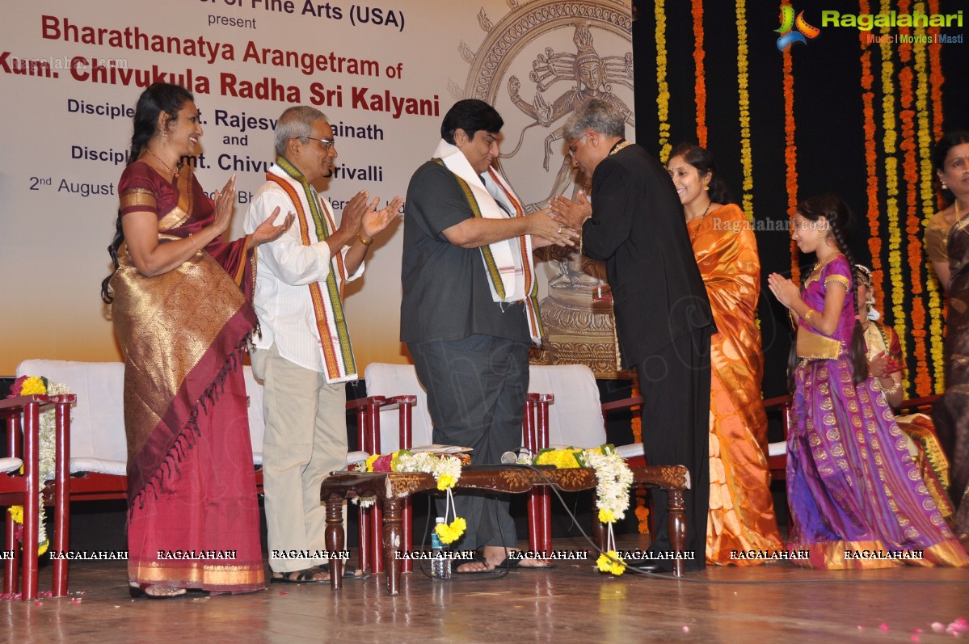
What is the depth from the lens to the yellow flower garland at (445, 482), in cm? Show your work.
Opposite edges: (370, 455), (458, 540)
Real size across the view ≈ 37.0 cm
Apparent size = √((458 - 370)² + (540 - 455)²) = 122 px
Focal length ≈ 1050 px
Distance from the camera = focal length · real size / apparent size = 1050 · 37.0 / 122 = 318.4 cm
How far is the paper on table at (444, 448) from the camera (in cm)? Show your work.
Opposite edges: (409, 448), (470, 452)
Real size across the view ≈ 19.4 cm
Apparent size = √((470 - 409)² + (452 - 448)²) = 61 px
Distance from the camera = focal length · real size / apparent size = 1050 · 19.4 / 61 = 333.9 cm
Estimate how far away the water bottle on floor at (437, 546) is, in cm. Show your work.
Opposite edges: (441, 517), (441, 579)
Real size across the view ≈ 21.3 cm
Apparent size = 579 - 517 = 62 px
Distance from the camera = focal length · real size / apparent size = 1050 · 21.3 / 62 = 360.7 cm
